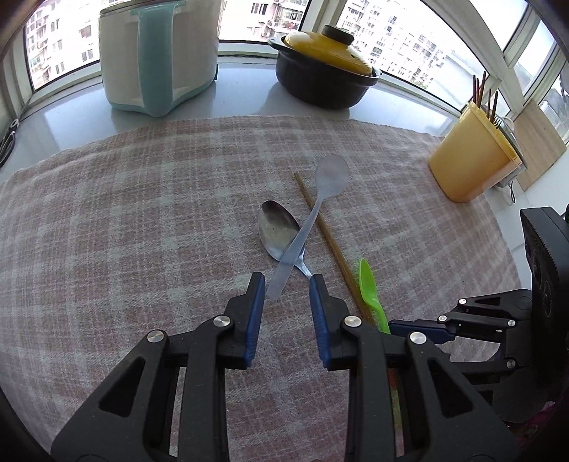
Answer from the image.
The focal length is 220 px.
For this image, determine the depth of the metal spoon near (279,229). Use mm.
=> The metal spoon near (279,229) appears at a camera distance of 168 millimetres.
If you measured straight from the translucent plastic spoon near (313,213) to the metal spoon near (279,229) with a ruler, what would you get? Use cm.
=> The straight-line distance between the translucent plastic spoon near (313,213) and the metal spoon near (279,229) is 4.1 centimetres.
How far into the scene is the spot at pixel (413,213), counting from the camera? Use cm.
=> The range from the camera to the spot at pixel (413,213) is 23.4 centimetres.
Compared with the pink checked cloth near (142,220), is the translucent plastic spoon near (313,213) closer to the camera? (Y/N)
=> N.
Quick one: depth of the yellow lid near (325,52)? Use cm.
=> The yellow lid near (325,52) lies at roughly 22.0 centimetres from the camera.
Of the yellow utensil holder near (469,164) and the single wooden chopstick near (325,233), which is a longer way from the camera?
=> Of the pair the yellow utensil holder near (469,164) and the single wooden chopstick near (325,233), the one farther out is the yellow utensil holder.
